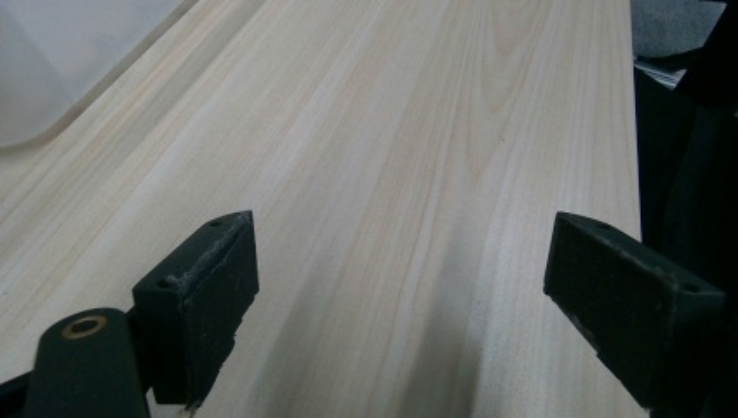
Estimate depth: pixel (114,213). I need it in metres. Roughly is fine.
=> 0.13 m
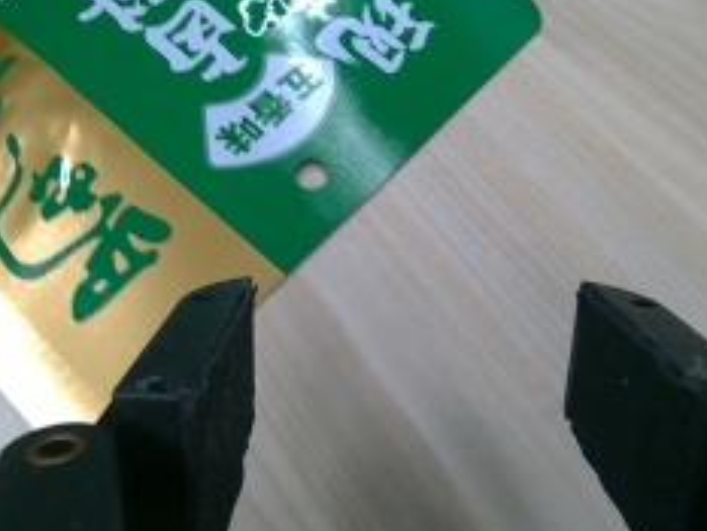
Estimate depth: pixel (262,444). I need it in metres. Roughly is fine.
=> 0.13 m
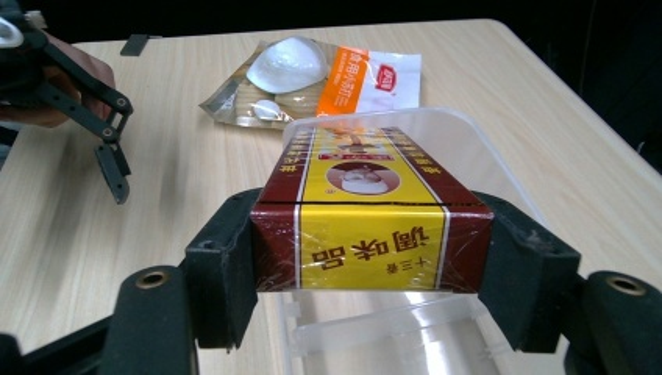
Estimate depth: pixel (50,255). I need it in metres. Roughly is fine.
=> 0.25 m
